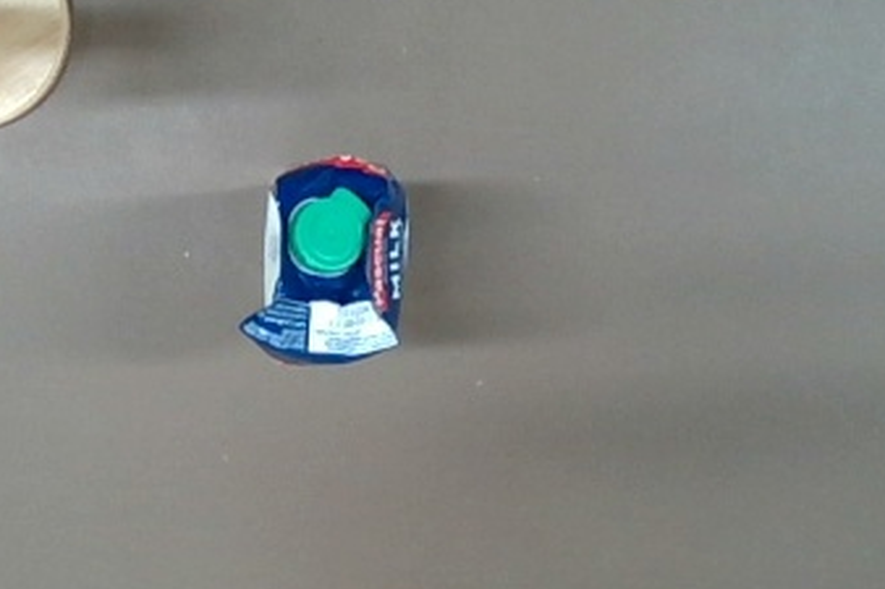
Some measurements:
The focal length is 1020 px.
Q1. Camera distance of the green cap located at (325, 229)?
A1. 41.9 cm.

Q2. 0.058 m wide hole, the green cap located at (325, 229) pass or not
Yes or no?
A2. Yes.

